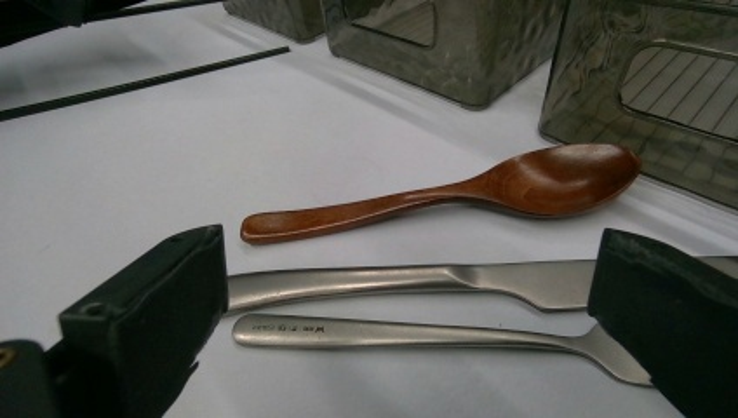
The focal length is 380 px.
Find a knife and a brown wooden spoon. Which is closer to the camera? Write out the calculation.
Knife: pixel (549, 283), depth ~ 14.6 cm
Brown wooden spoon: pixel (559, 180), depth ~ 16.7 cm
Comparison: 14.6 < 16.7
Answer: knife
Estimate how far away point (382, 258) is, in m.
0.167
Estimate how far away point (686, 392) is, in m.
0.066
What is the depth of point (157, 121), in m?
0.274
